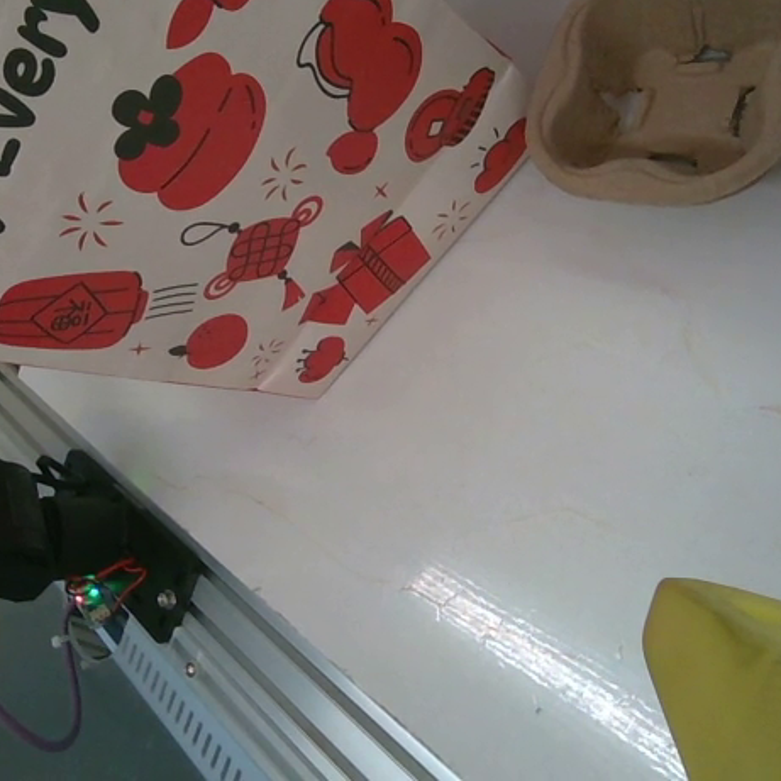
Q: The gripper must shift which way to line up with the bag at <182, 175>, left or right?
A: left
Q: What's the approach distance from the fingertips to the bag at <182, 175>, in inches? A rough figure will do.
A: 7 in
